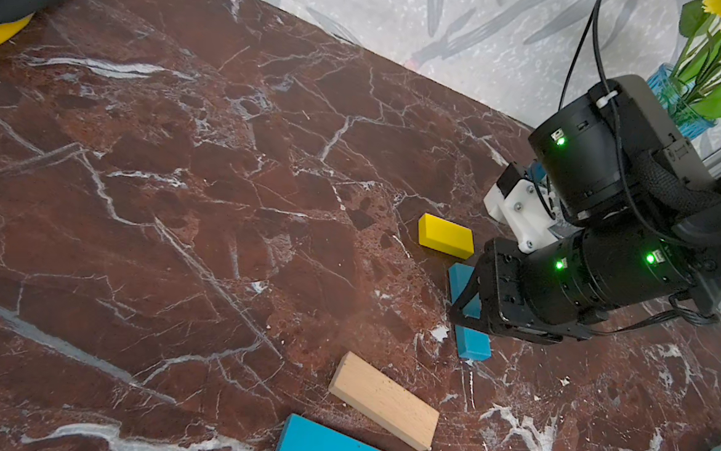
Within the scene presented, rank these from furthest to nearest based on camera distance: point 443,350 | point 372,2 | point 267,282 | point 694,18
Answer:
point 372,2, point 694,18, point 443,350, point 267,282

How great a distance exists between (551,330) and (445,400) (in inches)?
4.27

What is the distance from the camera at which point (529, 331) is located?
0.315 m

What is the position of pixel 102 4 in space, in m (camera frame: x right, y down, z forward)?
(-0.244, -0.194, 0.422)

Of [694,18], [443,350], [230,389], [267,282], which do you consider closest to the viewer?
[230,389]

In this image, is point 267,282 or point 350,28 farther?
point 350,28

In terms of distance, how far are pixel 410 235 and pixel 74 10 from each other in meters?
0.367

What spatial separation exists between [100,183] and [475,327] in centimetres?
31.9

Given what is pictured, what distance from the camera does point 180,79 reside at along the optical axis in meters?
0.414

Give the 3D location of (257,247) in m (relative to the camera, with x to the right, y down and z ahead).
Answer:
(-0.086, 0.019, 0.355)

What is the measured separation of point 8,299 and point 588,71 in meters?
0.730

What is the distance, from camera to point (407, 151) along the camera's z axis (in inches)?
19.87

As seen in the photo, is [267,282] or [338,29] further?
[338,29]

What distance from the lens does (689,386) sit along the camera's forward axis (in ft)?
1.667

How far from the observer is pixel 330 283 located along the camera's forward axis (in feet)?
1.197

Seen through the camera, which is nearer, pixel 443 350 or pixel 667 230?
pixel 667 230

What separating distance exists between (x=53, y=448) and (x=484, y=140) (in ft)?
1.814

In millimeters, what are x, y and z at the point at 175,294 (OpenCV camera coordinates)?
(-134, 48, 306)

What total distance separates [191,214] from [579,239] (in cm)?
29.7

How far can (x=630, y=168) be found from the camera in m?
0.242

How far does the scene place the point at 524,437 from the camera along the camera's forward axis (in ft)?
1.195

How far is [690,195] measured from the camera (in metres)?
0.218

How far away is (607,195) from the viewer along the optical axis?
24.7cm
